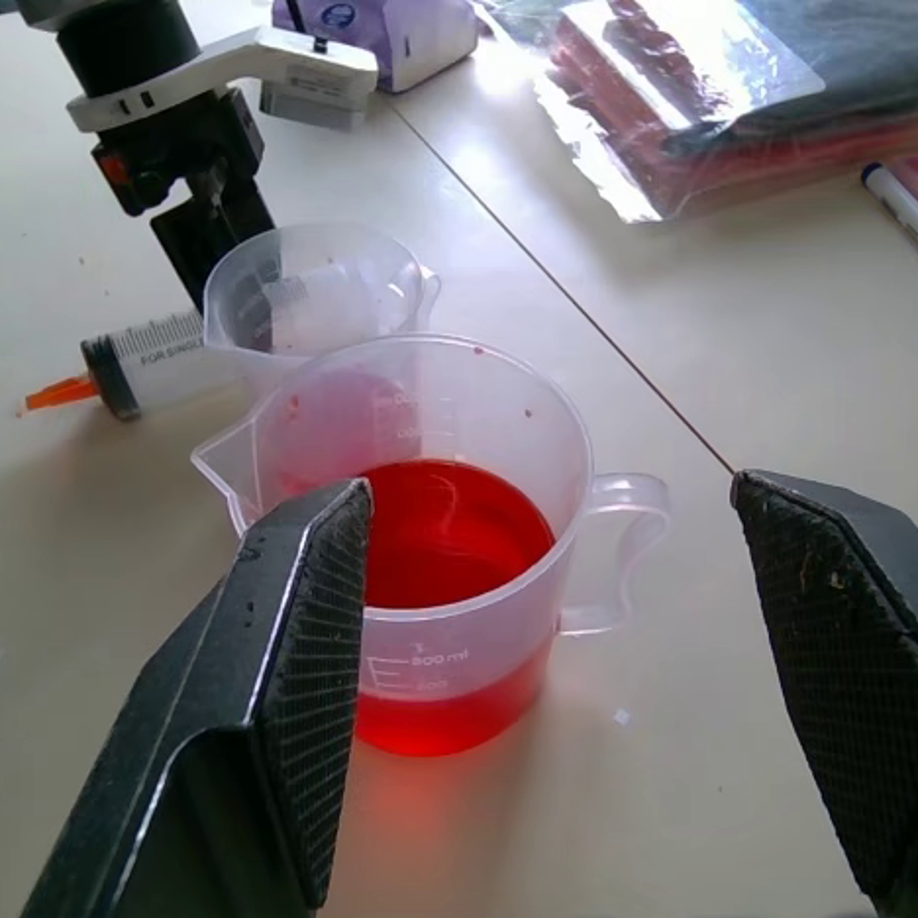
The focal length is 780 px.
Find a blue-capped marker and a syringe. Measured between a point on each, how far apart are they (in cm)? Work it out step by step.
Blue-capped marker: pixel (907, 210), depth ≈ 44.2 cm
Syringe: pixel (157, 363), depth ≈ 32.5 cm
Offset across the image ≈ 39.4 cm
Depth offset = 44.2 − 32.5 = 11.7 cm
Total distance = √(offset across the image² + depth offset²) = √(39.4² + 11.7²) = 41.1 cm
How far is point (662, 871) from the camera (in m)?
0.236
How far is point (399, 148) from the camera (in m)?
0.489
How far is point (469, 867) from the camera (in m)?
0.236
